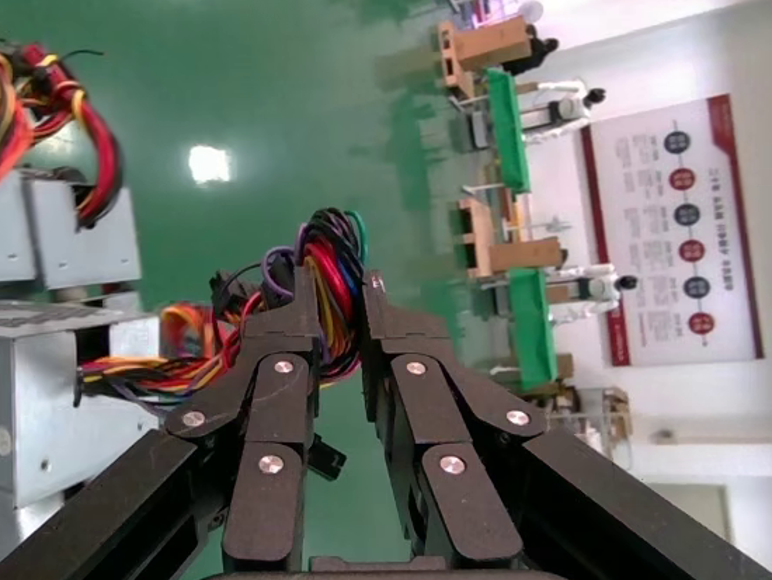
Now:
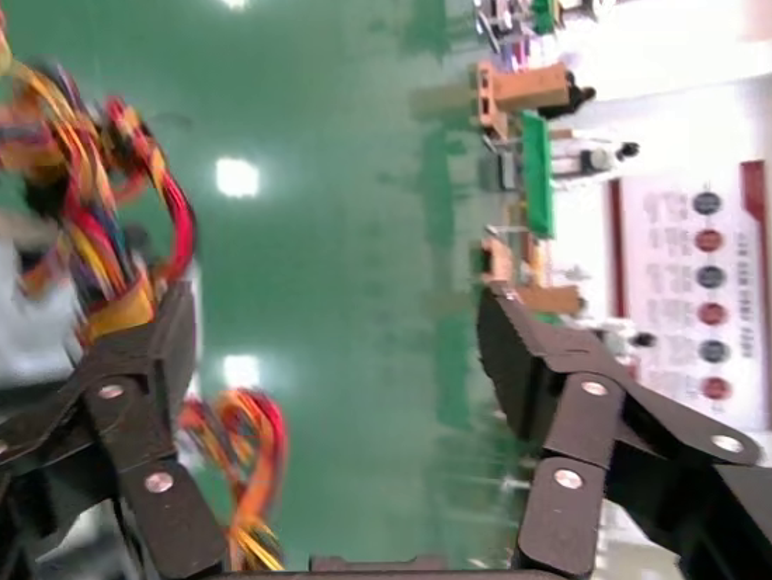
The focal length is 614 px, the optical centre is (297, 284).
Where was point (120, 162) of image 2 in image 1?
[40, 100]
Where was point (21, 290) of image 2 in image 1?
out of view
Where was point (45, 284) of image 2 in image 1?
out of view
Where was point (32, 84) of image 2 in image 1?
out of view
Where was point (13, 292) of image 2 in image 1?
out of view
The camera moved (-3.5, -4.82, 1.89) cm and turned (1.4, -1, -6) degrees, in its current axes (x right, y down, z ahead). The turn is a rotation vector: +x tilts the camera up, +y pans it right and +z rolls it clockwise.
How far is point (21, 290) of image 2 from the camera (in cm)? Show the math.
In image 1: out of view, so can't triangulate
Depth ≈ 27.3 cm
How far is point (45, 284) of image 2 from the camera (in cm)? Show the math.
In image 1: out of view, so can't triangulate
Depth ≈ 27.6 cm
